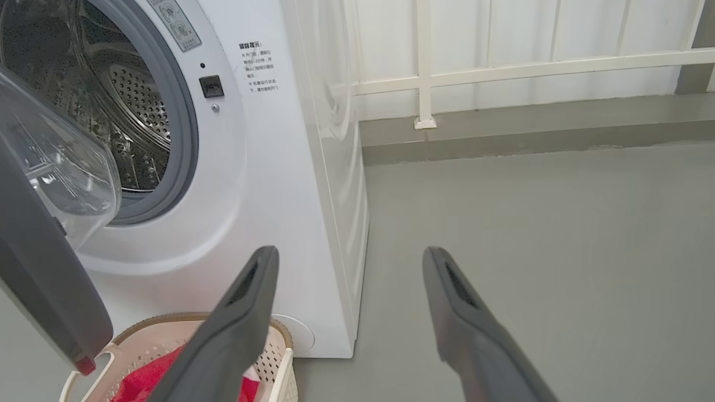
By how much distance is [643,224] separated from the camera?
0.878 m

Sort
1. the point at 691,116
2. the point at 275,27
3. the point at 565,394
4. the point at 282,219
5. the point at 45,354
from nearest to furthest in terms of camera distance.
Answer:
the point at 275,27 → the point at 282,219 → the point at 565,394 → the point at 45,354 → the point at 691,116

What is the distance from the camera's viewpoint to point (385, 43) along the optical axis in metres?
1.348

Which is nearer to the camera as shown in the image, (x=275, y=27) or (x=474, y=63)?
(x=275, y=27)

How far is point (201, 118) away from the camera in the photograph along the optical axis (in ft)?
1.413

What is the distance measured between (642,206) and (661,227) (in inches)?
3.61

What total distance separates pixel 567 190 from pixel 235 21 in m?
0.994

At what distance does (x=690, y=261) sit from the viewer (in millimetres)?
758

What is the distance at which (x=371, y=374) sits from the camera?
609 millimetres

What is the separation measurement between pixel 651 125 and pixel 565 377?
3.259ft

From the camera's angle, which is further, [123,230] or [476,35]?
[476,35]

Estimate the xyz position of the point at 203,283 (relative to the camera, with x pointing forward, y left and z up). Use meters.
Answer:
(0.541, 0.239, -0.127)

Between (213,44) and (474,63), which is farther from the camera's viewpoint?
(474,63)

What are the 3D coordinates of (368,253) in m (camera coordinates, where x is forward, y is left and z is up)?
(0.904, -0.024, -0.131)

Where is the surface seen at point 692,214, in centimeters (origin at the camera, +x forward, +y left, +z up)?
(88.9, -80.4, -3.2)

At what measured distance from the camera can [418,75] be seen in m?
1.319

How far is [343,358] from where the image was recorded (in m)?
0.641

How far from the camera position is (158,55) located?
0.396m

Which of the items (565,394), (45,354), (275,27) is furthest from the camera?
(45,354)

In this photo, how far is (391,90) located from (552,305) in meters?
0.930

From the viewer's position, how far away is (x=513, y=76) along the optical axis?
129.7 cm

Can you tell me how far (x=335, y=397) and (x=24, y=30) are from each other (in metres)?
0.791

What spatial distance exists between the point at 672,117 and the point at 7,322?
2.009 meters
